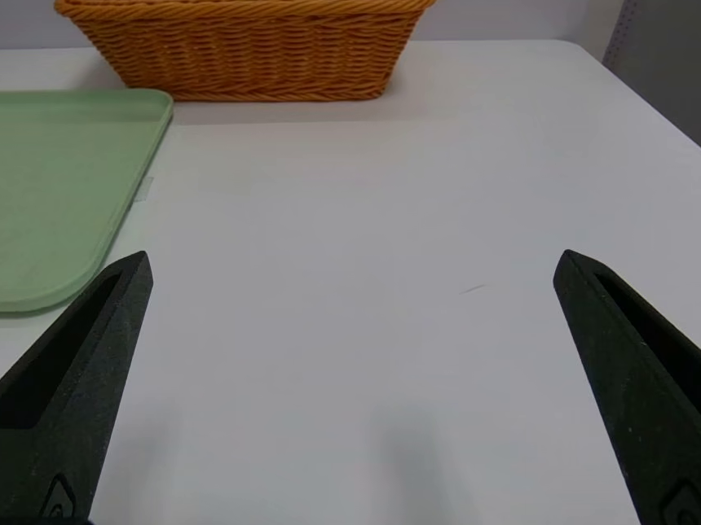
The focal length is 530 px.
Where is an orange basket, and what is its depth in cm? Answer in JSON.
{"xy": [266, 48], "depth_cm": 41.2}
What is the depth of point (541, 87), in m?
0.473
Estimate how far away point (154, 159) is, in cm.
38.1
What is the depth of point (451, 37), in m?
0.583
